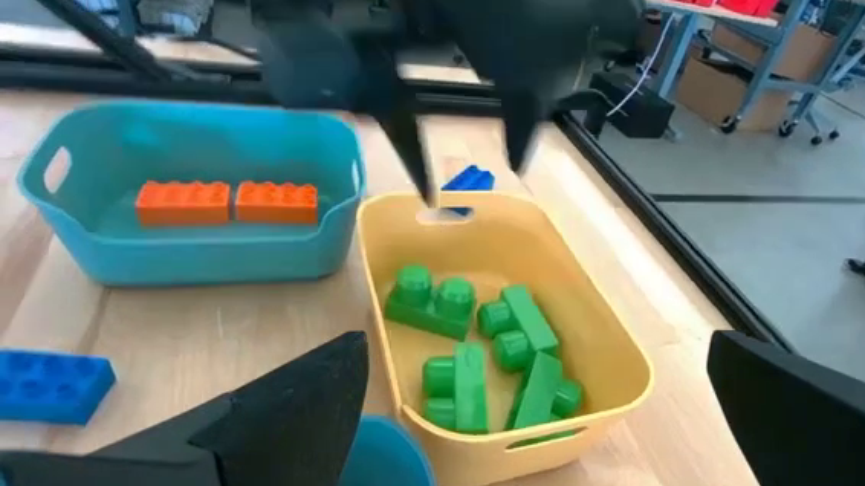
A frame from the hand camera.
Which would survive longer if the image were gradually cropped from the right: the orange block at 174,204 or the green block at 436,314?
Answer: the orange block
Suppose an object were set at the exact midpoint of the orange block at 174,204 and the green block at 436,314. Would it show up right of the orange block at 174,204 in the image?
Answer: yes
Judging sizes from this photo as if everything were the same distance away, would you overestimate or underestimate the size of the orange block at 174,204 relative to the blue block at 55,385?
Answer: underestimate
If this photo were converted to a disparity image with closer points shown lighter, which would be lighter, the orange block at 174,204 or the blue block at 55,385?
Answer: the blue block
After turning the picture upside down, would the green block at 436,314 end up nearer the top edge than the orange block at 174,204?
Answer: yes
